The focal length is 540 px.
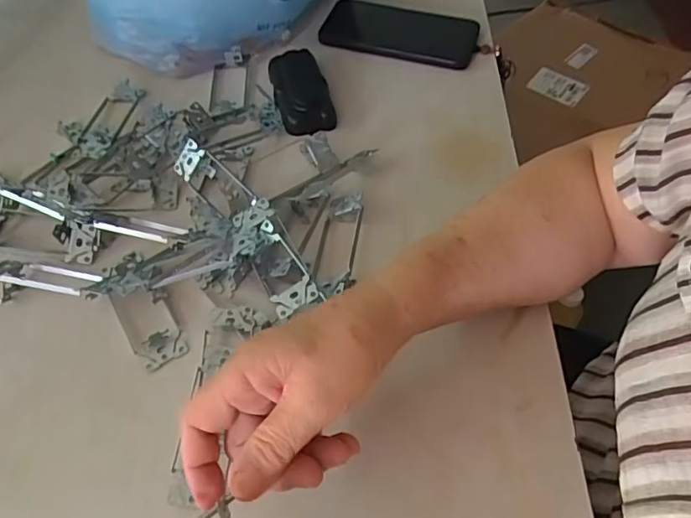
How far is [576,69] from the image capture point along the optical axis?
1099mm

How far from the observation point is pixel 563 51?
1.153m

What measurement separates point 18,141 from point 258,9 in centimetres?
28.5

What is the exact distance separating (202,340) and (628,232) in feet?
1.036

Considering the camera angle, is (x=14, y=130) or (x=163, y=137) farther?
(x=14, y=130)

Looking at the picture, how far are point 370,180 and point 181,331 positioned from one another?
20.3 cm

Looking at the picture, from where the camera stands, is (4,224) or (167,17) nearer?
(4,224)

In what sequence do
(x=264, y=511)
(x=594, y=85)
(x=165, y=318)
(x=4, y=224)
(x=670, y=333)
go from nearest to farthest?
(x=670, y=333) → (x=264, y=511) → (x=165, y=318) → (x=4, y=224) → (x=594, y=85)

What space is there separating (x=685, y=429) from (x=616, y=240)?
7.44 inches

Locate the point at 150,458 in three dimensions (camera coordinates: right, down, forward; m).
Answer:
(-0.127, 0.130, 0.351)

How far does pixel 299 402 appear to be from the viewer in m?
0.274

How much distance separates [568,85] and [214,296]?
3.075ft

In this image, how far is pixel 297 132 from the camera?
0.516 meters

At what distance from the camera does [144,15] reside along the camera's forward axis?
519mm

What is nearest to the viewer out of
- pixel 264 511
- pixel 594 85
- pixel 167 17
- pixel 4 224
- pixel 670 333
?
pixel 670 333

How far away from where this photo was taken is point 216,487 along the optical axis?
0.290 metres

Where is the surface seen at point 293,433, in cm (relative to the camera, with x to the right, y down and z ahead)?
(-2.7, 9.0, 27.7)

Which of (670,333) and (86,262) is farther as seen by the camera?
(86,262)

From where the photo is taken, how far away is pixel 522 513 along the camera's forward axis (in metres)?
0.334

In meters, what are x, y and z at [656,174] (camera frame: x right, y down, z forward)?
(0.190, -0.052, 0.329)

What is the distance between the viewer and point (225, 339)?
393 millimetres

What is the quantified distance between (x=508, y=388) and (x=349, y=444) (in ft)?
0.422

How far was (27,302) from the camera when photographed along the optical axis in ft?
1.384
